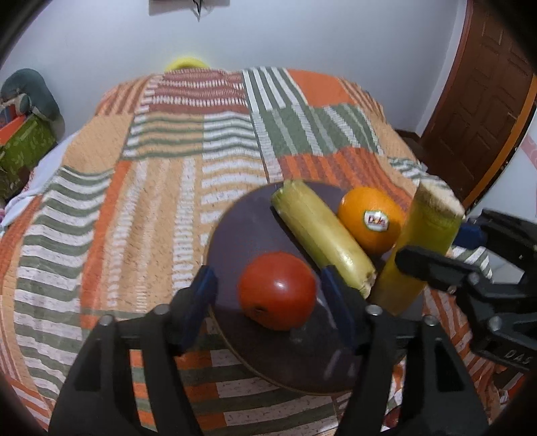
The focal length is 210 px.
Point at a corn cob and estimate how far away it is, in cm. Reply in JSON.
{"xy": [314, 224], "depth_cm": 15.4}
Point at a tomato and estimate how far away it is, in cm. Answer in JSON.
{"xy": [277, 285], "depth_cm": 10.3}
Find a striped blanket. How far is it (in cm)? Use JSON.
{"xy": [116, 233], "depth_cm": 15.1}
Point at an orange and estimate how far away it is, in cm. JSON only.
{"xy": [373, 218], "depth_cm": 13.9}
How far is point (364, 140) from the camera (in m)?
0.289
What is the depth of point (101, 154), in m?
0.209
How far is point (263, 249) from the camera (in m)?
0.161
